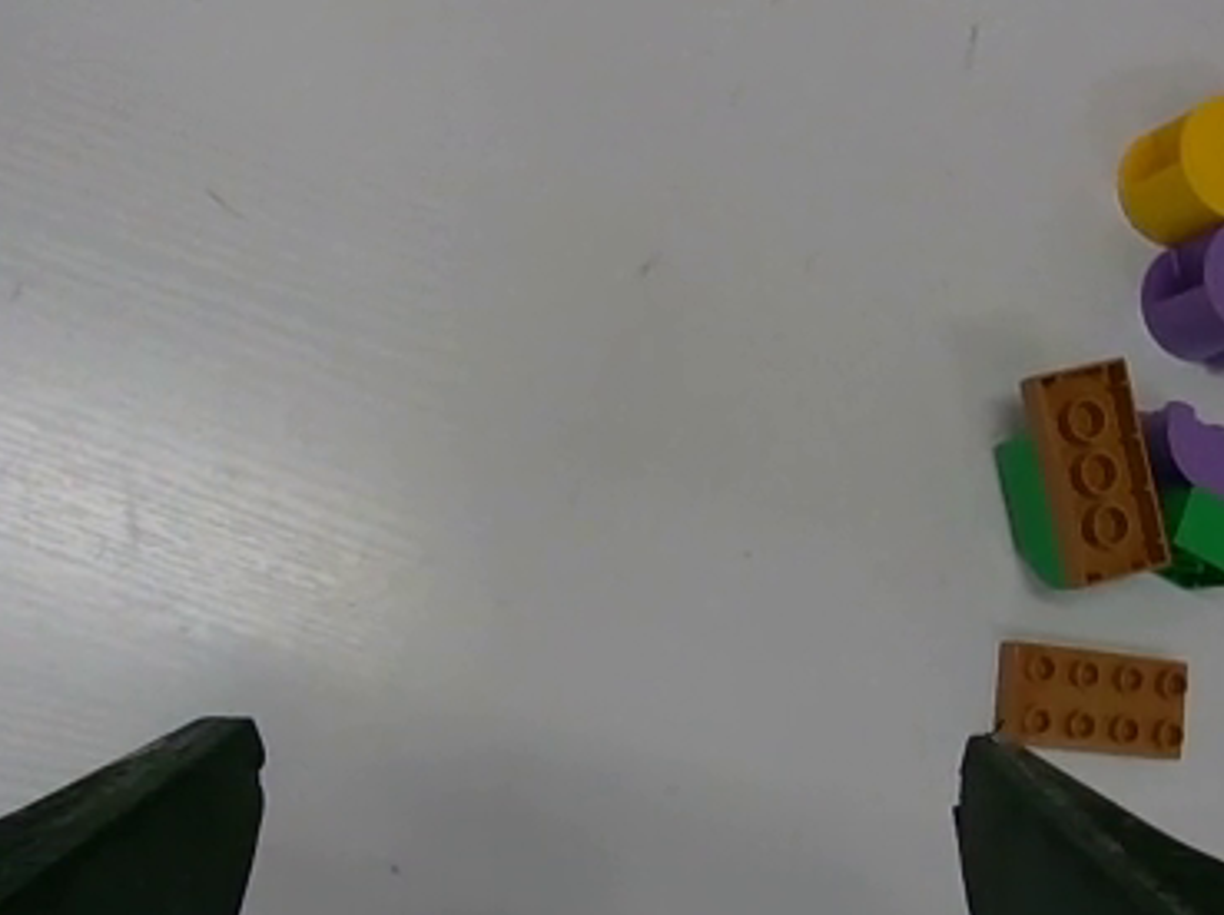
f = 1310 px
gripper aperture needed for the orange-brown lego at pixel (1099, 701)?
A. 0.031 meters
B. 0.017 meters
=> A.
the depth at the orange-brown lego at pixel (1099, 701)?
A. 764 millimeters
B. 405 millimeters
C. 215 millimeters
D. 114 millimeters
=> B.
